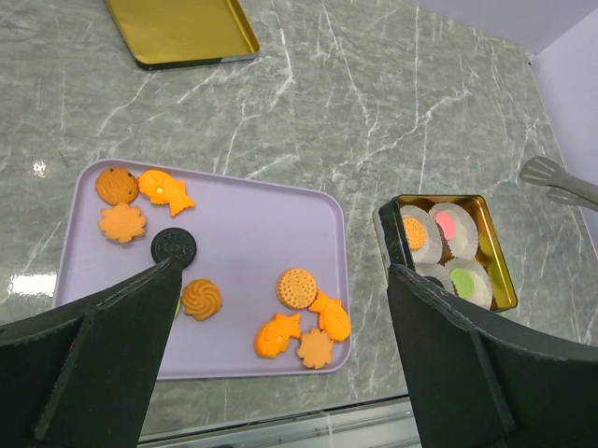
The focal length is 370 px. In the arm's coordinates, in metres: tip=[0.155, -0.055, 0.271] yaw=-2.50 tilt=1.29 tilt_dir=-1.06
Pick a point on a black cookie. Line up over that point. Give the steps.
Black cookie: at (173, 242)
Spot straight below the gripper: (187, 330)
Error right in the image: about -0.026 m
Error up in the image: about 0.086 m
Image right, in the arm's axes = (cos(yaw), sin(yaw)) = (cos(-2.50), sin(-2.50)) = (-0.801, -0.598)
Image up, in the arm's axes = (-sin(yaw), cos(yaw)) = (0.598, -0.801)
Move = error right * image right + error up * image up = -0.026 * (-0.801, -0.598) + 0.086 * (0.598, -0.801) = (0.072, -0.053) m
Goal = tip + move = (0.155, -0.055) + (0.072, -0.053) = (0.227, -0.108) m
Distance to move = sqrt(0.072^2 + (-0.053)^2) = 0.089 m
Already lined up (within 0.02 m)? 0.089 >= 0.02, so no
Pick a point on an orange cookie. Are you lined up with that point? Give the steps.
Orange cookie: at (295, 287)
Spot straight below the gripper: (187, 330)
Error right in the image: about 0.113 m
Error up in the image: about 0.053 m
Image right, in the arm's axes = (cos(yaw), sin(yaw)) = (cos(-2.50), sin(-2.50)) = (-0.801, -0.598)
Image up, in the arm's axes = (-sin(yaw), cos(yaw)) = (0.598, -0.801)
Move = error right * image right + error up * image up = 0.113 * (-0.801, -0.598) + 0.053 * (0.598, -0.801) = (-0.059, -0.110) m
Goal = tip + move = (0.155, -0.055) + (-0.059, -0.110) = (0.096, -0.165) m
Distance to move = sqrt((-0.059)^2 + (-0.110)^2) = 0.125 m
Lined up (within 0.02 m)? 0.125 >= 0.02, so no
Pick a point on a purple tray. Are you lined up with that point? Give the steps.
Purple tray: at (254, 229)
Spot straight below the gripper: (187, 330)
Error right in the image: about 0.063 m
Error up in the image: about 0.120 m
Image right, in the arm's axes = (cos(yaw), sin(yaw)) = (cos(-2.50), sin(-2.50)) = (-0.801, -0.598)
Image up, in the arm's axes = (-sin(yaw), cos(yaw)) = (0.598, -0.801)
Move = error right * image right + error up * image up = 0.063 * (-0.801, -0.598) + 0.120 * (0.598, -0.801) = (0.021, -0.134) m
Goal = tip + move = (0.155, -0.055) + (0.021, -0.134) = (0.176, -0.189) m
Distance to move = sqrt(0.021^2 + (-0.134)^2) = 0.136 m
Lined up (within 0.02 m)? 0.136 >= 0.02, so no
